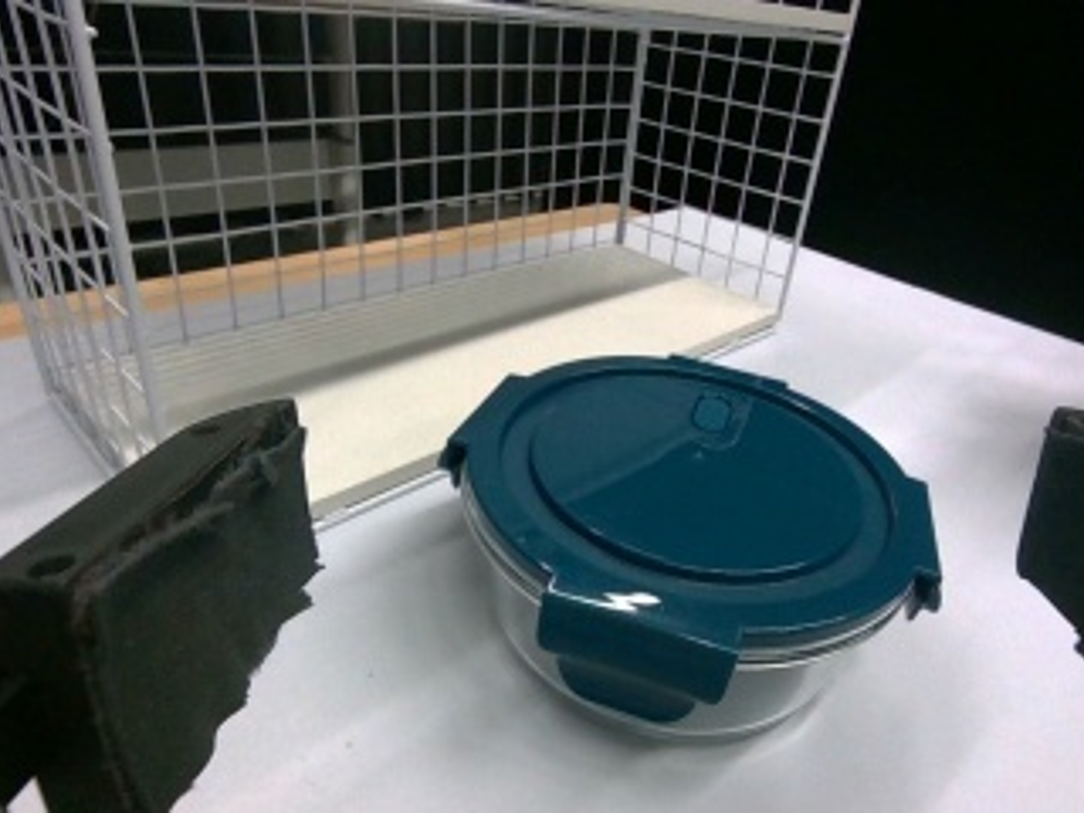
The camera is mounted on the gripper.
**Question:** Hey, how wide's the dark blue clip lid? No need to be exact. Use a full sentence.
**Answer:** In reality, the dark blue clip lid is 6 inches wide.

